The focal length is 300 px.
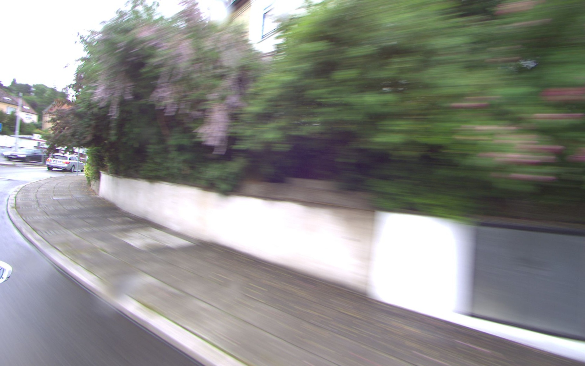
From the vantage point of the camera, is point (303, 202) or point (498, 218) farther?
point (303, 202)

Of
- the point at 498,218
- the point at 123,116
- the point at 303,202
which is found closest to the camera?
the point at 498,218

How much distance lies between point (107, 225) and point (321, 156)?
5.17 meters

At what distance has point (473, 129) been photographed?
3188 mm

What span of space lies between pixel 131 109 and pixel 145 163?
1337 millimetres

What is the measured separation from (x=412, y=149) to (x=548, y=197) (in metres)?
1.72

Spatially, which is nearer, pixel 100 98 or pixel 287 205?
pixel 287 205

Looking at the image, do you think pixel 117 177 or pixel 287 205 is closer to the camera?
pixel 287 205

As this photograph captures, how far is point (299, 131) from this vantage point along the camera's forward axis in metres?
4.36

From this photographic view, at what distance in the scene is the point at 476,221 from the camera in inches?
146

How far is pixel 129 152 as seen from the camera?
785 cm

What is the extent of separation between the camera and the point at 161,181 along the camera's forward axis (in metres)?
7.60

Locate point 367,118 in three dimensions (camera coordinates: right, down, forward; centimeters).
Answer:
(95, -90, 387)

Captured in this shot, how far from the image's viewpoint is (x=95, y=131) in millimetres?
7596

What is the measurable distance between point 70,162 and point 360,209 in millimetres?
29390

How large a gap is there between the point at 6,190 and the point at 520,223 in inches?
637

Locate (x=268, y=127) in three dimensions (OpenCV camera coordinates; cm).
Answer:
(-39, -93, 458)

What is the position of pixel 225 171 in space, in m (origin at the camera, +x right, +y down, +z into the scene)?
(-1.34, -0.38, 5.92)

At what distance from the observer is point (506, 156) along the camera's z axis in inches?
112

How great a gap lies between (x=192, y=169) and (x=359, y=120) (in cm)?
414

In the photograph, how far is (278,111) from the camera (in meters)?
4.62

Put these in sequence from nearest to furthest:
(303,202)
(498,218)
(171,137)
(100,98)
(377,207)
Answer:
(498,218) → (377,207) → (303,202) → (100,98) → (171,137)

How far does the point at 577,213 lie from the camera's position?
3.54 m
